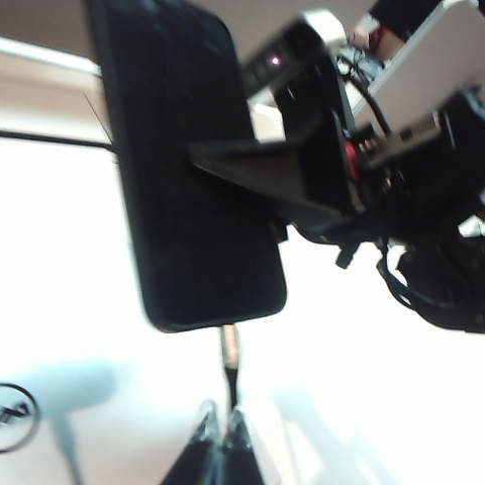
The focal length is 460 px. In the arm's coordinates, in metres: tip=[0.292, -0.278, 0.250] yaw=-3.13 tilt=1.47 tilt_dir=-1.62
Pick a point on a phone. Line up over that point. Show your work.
Phone: at (187, 162)
Where the gripper would land: below the picture
Error right in the picture ≈ -0.020 m
Error up in the picture ≈ 0.133 m
Picture right, in the arm's axes = (cos(yaw), sin(yaw)) = (cos(-3.13), sin(-3.13)) = (-1.000, -0.012)
Picture up, in the arm's axes = (-sin(yaw), cos(yaw)) = (0.012, -1.000)
Move = error right · picture right + error up · picture up = -0.020 · (-1.000, -0.012) + 0.133 · (0.012, -1.000) = (0.022, -0.133) m
Target = tip + move = (0.292, -0.278) + (0.022, -0.133) = (0.314, -0.411) m
Length of the move = √(0.022² + (-0.133)²) = 0.135 m
Lined up before moving (within 0.02 m)? 0.135 ≥ 0.02, so no
